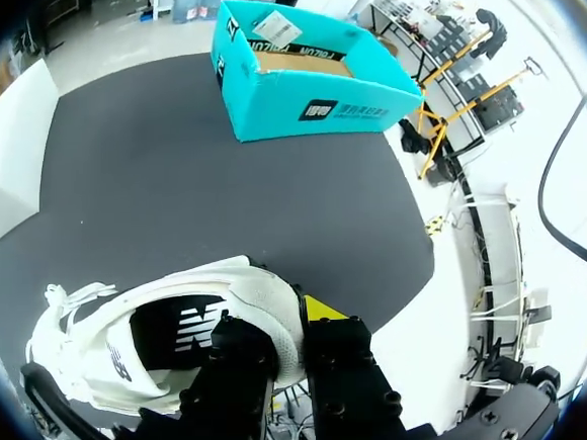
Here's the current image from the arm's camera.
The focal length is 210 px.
What is the Euclidean distance between the surface at column 212, row 92 and the surface at column 376, row 198?
Options: 15.9 in | 8.7 in
15.9 in
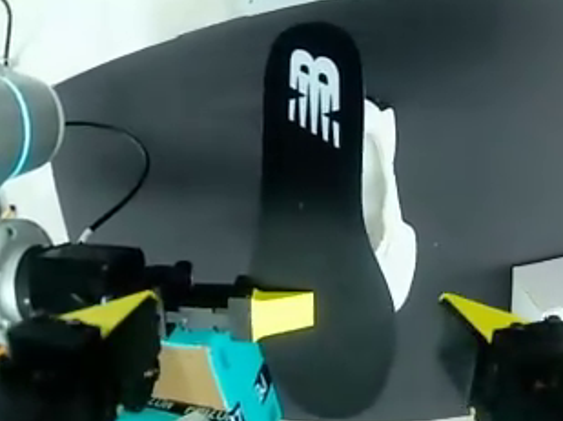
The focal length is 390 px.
What is the Euclidean distance between the surface at column 498, row 2 and the surface at column 305, row 321?
Options: 18.3 in | 70.0 in | 28.6 in | 44.7 in
18.3 in
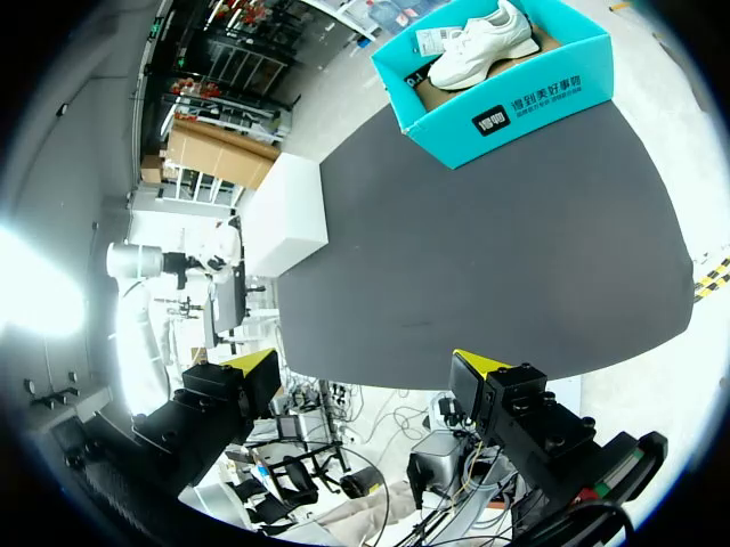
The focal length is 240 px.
What is the Euclidean distance between the surface at column 412, row 335 and the surface at column 325, row 430?
Options: 73.5 in | 151.9 in | 51.1 in | 105.7 in
73.5 in
